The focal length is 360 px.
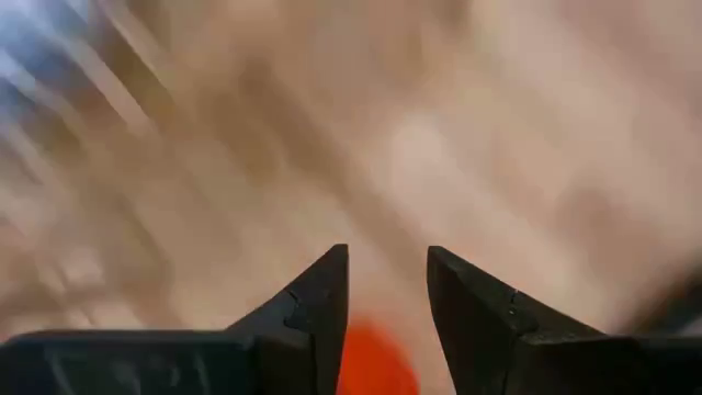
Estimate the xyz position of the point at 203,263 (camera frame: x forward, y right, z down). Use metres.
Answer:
(0.345, -0.149, 0.063)

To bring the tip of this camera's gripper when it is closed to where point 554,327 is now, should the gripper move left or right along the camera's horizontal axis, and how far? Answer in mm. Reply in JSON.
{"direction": "right", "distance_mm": 22}

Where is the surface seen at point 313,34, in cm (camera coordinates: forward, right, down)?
(35.0, -4.3, -16.2)

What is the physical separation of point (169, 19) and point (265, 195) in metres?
0.227

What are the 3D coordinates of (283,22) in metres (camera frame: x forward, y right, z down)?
(0.357, -0.074, -0.178)

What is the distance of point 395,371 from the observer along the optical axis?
0.991ft

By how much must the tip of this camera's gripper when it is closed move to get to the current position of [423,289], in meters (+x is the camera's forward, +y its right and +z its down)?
(0.197, 0.047, 0.059)

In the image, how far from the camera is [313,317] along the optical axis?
0.064m

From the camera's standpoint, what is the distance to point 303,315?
65mm

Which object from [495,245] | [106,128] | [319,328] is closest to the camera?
[319,328]

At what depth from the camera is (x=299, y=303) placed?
6.9 centimetres

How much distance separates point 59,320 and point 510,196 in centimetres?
45.9

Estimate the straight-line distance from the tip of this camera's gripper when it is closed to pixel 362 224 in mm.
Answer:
211

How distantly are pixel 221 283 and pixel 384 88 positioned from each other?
0.240 m

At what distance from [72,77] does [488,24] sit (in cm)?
44.1

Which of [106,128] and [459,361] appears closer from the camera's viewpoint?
[459,361]

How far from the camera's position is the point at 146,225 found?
14.13 inches

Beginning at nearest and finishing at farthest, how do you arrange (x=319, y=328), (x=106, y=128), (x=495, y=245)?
(x=319, y=328)
(x=495, y=245)
(x=106, y=128)

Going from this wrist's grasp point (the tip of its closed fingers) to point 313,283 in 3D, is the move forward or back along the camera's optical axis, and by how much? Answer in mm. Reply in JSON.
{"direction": "back", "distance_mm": 31}

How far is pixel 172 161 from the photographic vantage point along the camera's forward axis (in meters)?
0.362

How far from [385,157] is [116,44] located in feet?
1.069

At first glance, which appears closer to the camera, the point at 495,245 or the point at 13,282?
the point at 495,245

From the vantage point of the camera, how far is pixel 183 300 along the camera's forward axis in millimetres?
344

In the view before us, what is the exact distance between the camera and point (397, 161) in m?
0.319

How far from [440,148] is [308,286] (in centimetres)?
25.8

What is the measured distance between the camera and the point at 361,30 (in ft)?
1.118
